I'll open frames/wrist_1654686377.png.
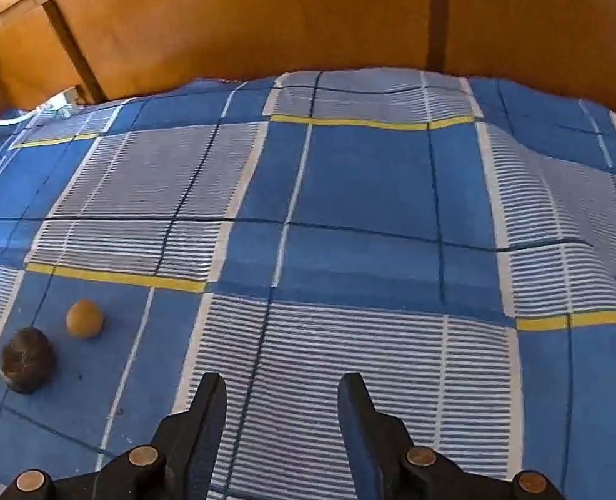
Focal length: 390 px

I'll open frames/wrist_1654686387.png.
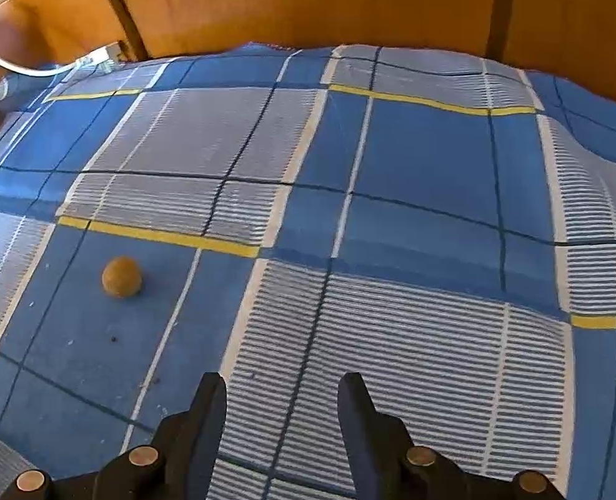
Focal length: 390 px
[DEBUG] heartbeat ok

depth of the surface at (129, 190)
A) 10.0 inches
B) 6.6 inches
A
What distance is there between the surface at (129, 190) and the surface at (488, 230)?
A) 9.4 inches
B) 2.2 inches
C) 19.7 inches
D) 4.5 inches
A
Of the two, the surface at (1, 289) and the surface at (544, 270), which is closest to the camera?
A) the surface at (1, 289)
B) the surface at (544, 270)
B
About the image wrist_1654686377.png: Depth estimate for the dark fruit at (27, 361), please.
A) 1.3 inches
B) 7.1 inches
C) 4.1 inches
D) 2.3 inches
B
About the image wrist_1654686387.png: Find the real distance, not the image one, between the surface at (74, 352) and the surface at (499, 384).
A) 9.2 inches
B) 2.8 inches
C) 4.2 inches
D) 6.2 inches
A
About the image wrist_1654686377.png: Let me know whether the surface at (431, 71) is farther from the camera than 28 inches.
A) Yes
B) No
B
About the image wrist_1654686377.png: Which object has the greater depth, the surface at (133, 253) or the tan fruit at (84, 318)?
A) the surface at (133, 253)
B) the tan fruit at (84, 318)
A
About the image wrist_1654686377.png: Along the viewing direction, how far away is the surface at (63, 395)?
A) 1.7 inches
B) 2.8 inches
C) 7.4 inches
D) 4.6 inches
C
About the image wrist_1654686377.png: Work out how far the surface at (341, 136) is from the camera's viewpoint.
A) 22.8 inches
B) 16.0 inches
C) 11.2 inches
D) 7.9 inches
C
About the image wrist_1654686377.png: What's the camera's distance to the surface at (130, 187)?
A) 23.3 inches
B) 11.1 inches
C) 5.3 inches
B
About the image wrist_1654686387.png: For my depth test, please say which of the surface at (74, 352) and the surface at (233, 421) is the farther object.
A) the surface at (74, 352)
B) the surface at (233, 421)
A
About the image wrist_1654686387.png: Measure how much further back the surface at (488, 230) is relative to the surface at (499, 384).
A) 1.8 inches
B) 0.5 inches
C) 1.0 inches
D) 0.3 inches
A
